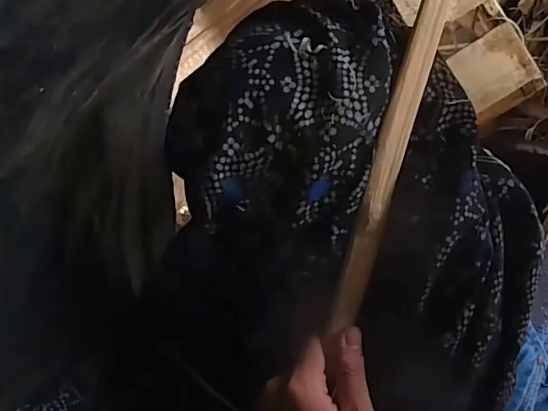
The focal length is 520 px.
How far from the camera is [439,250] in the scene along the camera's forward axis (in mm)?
280

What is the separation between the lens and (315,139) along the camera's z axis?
0.906 ft

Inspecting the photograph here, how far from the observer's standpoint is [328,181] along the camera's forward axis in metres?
0.29

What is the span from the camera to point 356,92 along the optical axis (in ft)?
0.90

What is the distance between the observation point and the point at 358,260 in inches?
12.07
